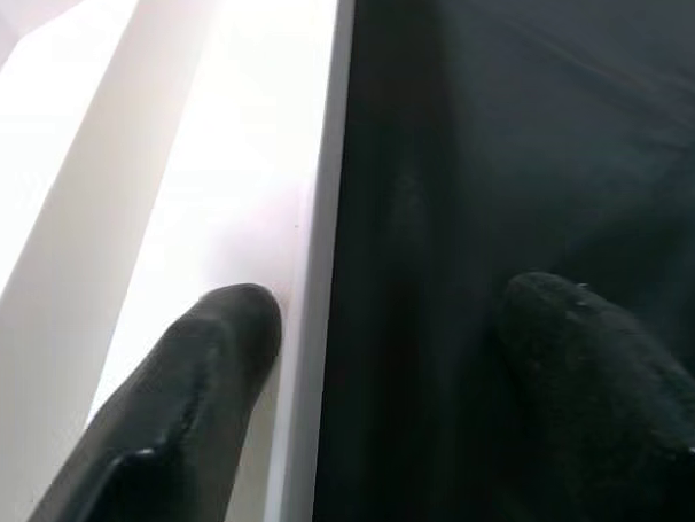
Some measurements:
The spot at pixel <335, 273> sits 12.0 cm from the camera.
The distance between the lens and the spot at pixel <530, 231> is 11.4 cm.
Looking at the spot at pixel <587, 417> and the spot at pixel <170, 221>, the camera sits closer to the spot at pixel <587, 417>.
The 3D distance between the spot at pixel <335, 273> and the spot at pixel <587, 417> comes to 6.8 cm.
